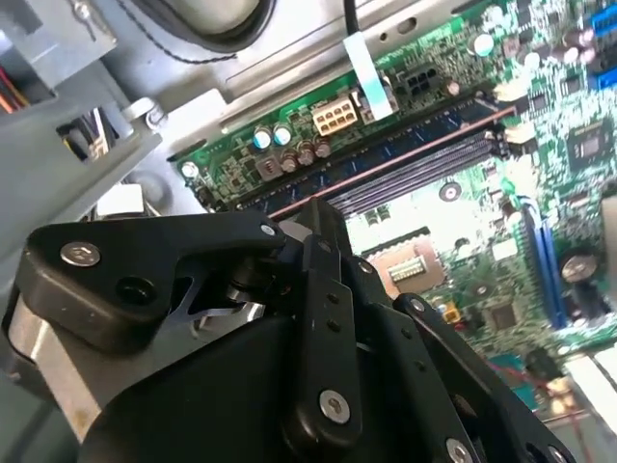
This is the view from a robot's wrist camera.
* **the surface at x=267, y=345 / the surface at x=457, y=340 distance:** 58 mm
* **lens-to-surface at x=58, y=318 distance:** 65 mm
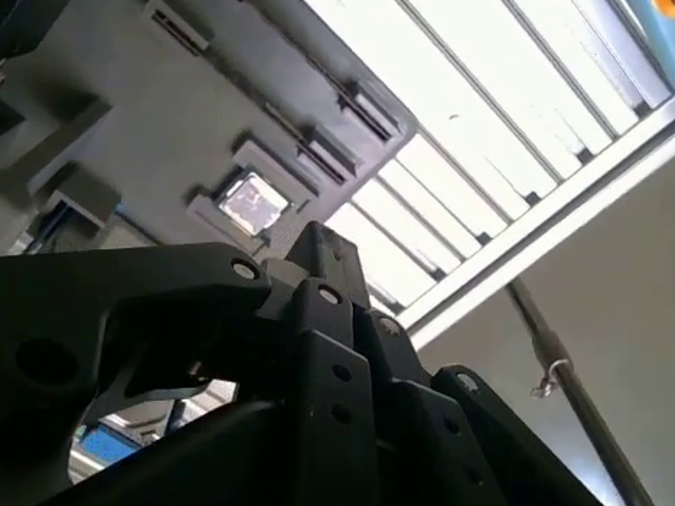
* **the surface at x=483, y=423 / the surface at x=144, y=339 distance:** 63 mm
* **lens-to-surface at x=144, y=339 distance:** 95 mm
